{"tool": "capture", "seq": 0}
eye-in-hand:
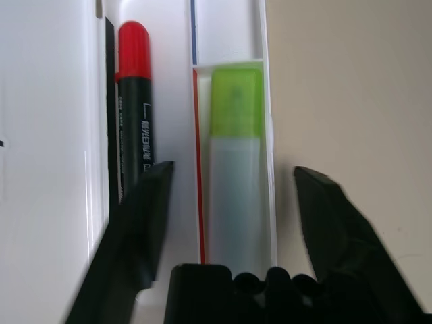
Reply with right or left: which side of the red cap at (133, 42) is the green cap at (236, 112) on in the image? Right.
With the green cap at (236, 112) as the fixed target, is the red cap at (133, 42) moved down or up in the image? Down.
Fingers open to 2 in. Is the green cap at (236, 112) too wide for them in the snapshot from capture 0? No.
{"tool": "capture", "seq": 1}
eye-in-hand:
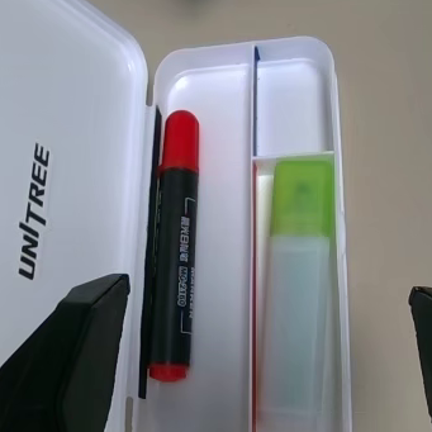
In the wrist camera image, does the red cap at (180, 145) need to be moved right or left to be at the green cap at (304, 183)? Right.
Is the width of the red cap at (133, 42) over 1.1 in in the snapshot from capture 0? No.
